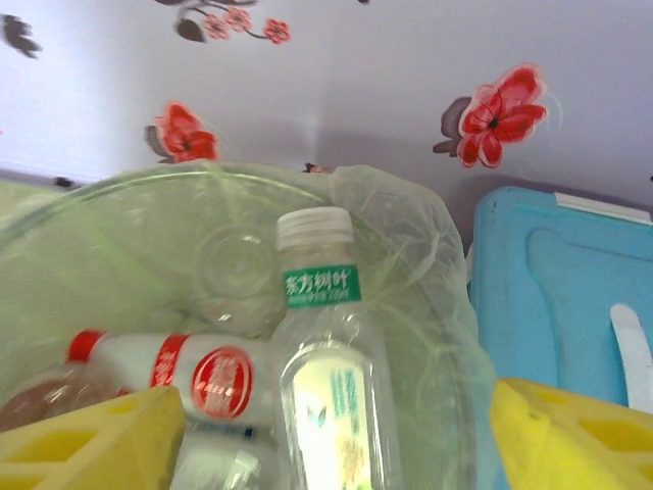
What depth does the camera see the surface at column 394, row 31 at, in centimetres? Leave out the unit.
31.8

What depth does the camera see the surface at column 573, row 444 at, in centimetres? Leave out the unit.
6.2

What depth does the camera see the surface at column 127, row 108 at, in centimetres? Leave out the unit.
42.8

What depth does the camera see the surface at column 81, row 402 at, in centimetres? Leave out the unit.
22.7

What depth does the camera see the surface at column 100, row 271 at, in centimetres? Leave out the unit.
24.8

What depth does the camera see the surface at column 33, row 368 at, in centimetres? Leave out the unit.
23.4

